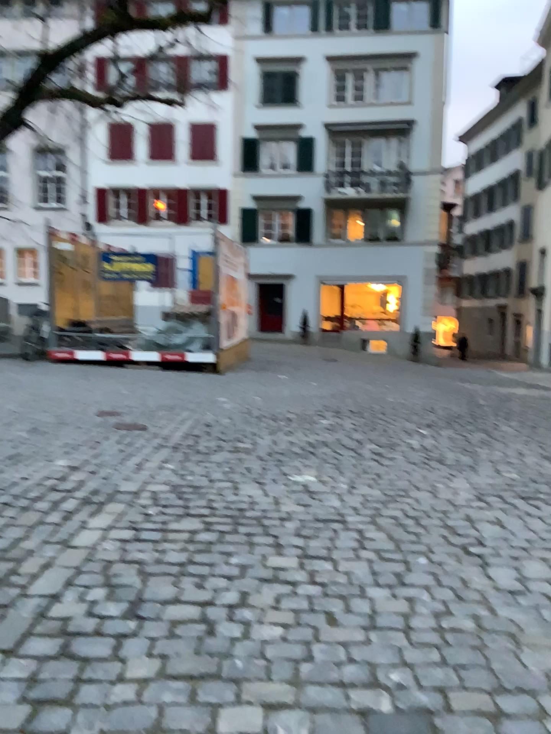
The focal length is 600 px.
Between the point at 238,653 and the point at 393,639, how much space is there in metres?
0.58

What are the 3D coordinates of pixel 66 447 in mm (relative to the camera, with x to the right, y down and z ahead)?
(-1615, 686, 4672)

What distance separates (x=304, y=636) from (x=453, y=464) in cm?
283

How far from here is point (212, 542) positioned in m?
3.11

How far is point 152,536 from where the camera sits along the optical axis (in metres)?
3.15

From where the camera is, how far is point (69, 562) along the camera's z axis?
2.83 metres

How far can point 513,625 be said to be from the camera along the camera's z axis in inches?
93.9

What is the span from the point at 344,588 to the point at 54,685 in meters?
1.25

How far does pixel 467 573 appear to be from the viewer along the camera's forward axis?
2850 millimetres

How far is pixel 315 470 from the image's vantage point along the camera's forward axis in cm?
451

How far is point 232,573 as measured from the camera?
2.76 metres

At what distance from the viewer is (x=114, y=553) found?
2930 millimetres

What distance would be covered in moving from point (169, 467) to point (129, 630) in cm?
215

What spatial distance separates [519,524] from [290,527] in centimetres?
137

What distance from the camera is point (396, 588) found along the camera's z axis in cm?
268

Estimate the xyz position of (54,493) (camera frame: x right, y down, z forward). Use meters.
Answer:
(-1.36, 0.83, 3.72)

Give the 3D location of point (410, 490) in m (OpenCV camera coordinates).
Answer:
(0.93, 0.90, 4.11)
